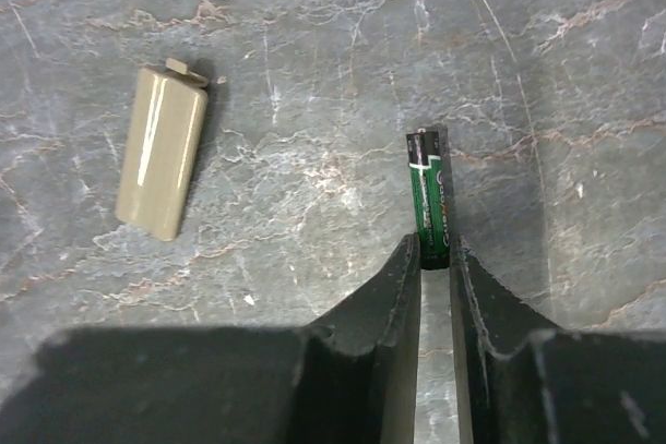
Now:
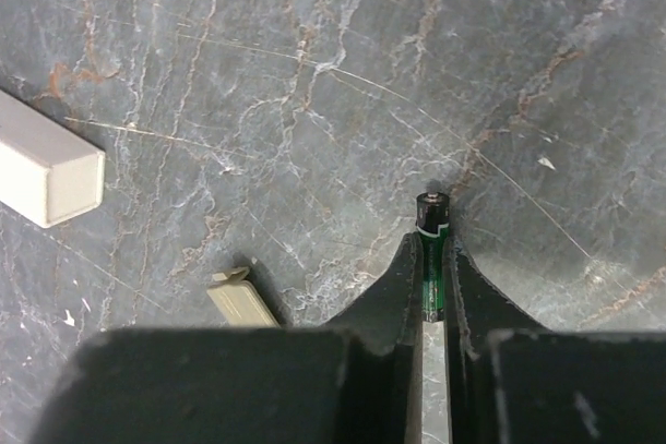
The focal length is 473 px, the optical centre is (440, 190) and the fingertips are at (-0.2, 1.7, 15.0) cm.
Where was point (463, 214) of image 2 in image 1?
[479, 182]
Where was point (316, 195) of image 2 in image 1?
[354, 70]
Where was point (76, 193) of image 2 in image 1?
out of view
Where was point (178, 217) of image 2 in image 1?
out of view
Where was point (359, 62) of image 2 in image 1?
[502, 0]
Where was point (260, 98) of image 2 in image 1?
out of view
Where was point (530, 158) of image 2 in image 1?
[570, 176]
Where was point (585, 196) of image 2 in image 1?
[586, 234]
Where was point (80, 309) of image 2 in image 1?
out of view
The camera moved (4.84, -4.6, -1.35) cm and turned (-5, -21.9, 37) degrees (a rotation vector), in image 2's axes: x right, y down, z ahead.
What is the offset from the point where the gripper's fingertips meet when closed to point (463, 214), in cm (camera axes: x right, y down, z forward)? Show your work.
Match in image 1: (479, 182)
Lens distortion: small
With the camera's turn undone = (479, 182) rotated by (5, 21.9, -37) degrees = (635, 54)
Disparity in x = 635 - 463 = 172 px
Pixels from centre = 635 - 440 = 195 px
Depth = (focal length * move right - pixels from centre * move ahead) / disparity = (473 * 4.84 - 195 * (-1.35)) / 172 = (2289.32 - (-263.25)) / 172 = 2552.57 / 172 = 14.8 cm
Right of the camera = (x - centre x) * depth / focal length = (463 - 440) * 14.8 / 473 = 0.7 cm
Down from the camera = (y - centre y) * depth / focal length = (214 - 190) * 14.8 / 473 = 0.8 cm
Offset = (right, down, depth) - fingertips = (0.7, 0.8, 14.8) - (-0.2, 1.7, 15.0) = (0.9, -0.9, -0.2) cm
Between the fingers? maybe
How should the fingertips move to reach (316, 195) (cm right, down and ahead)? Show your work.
Match in image 1: (354, 70)
Lens distortion: small
With the camera's turn undone = (354, 70) rotated by (5, 21.9, -37) degrees = (456, 51)
Disparity in y = 51 - 195 = -144 px
Pixels from centre = 51 - 190 = -139 px
Depth = (focal length * move down - pixels from centre * move ahead) / disparity = (473 * (-4.6) - (-139) * (-1.35)) / (-144) = (-2175.8 - 187.65) / (-144) = -2363.45 / (-144) = 16.4 cm
Right of the camera = (x - centre x) * depth / focal length = (316 - 440) * 16.4 / 473 = -4.3 cm
Down from the camera = (y - centre y) * depth / focal length = (195 - 190) * 16.4 / 473 = 0.2 cm
Offset = (right, down, depth) - fingertips = (-4.3, 0.2, 16.4) - (-0.2, 1.7, 15.0) = (-4.1, -1.5, 1.4) cm
Between the fingers? no
